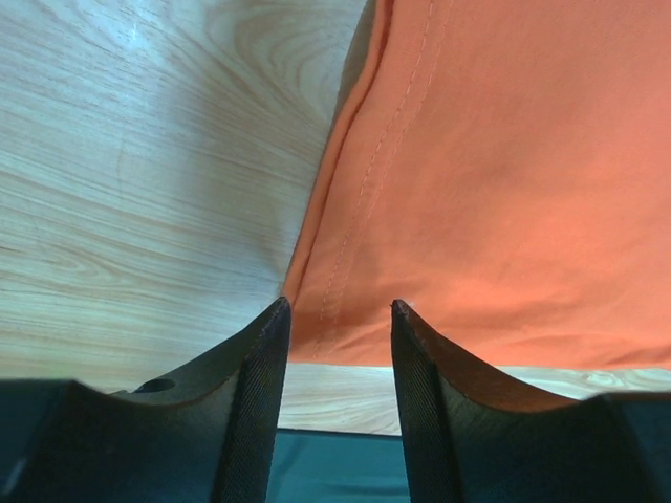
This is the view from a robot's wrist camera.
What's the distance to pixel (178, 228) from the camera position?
The camera is 132 millimetres from pixel (178, 228).
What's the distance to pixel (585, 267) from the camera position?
The camera is 184 millimetres from pixel (585, 267).
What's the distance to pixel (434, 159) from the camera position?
The camera is 135 millimetres from pixel (434, 159).
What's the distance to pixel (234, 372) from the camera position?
The camera is 81 millimetres from pixel (234, 372).
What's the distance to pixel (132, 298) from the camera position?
The camera is 145 millimetres from pixel (132, 298).
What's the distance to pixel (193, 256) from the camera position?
The camera is 139 millimetres from pixel (193, 256).
